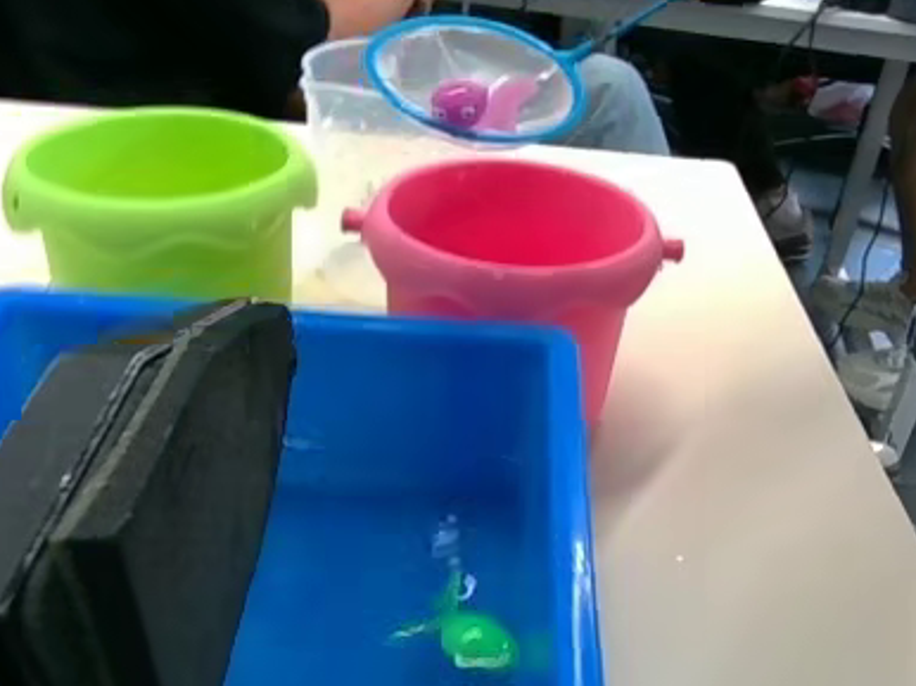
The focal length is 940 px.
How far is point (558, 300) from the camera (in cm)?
31.8
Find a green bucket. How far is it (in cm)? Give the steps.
Position in the image: (112, 221)
Opposite edges: (5, 190), (293, 210)
Span in pixels = √((293 - 5)² + (210 - 190)²) = 289 px
True span ≈ 10.7 cm
Depth = focal length · true span / span in pixels = 940 · 10.7 / 289 = 34.8 cm
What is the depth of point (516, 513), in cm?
32.2
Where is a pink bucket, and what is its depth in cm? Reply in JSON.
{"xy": [523, 240], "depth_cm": 40.6}
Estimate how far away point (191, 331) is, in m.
0.078
